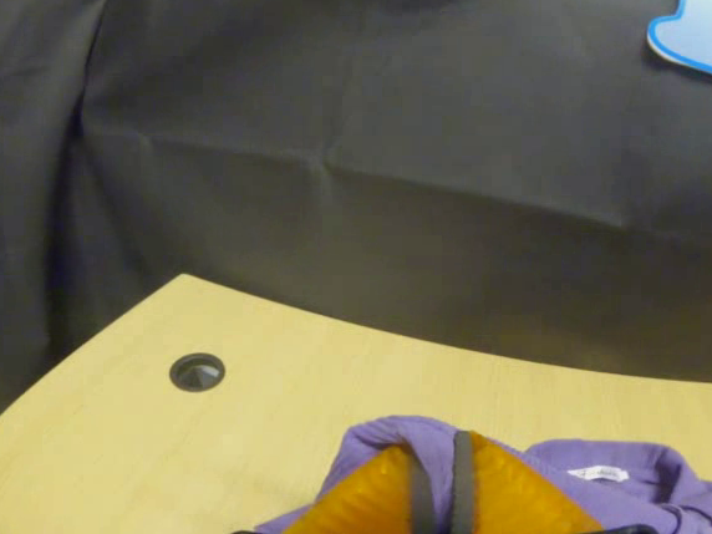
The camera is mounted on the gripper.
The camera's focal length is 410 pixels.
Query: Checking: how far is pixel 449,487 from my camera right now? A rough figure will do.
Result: I'd say 97 mm.
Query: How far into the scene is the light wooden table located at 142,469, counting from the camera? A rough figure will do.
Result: The light wooden table located at 142,469 sits about 261 mm away.
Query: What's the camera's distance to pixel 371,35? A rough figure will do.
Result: 348 mm, roughly.
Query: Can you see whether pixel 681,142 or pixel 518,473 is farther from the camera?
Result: Pixel 681,142 is further.
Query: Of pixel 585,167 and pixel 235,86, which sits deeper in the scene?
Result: Pixel 235,86 is farther.
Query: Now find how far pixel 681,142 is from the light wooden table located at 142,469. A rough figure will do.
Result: Just about 579 mm.
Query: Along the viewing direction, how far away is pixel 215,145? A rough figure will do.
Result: It's 492 mm away.
